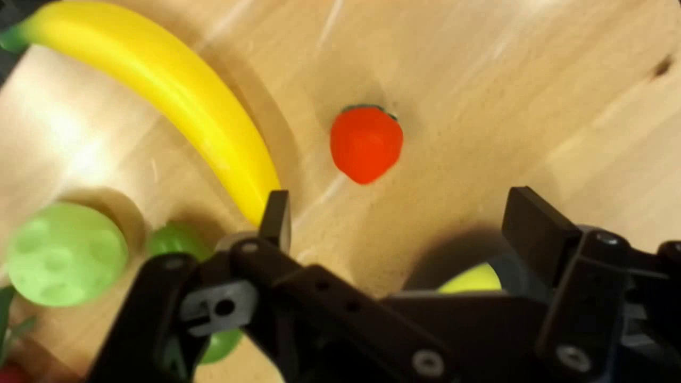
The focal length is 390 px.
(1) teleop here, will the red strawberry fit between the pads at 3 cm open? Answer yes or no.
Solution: no
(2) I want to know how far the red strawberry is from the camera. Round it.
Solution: around 23 cm
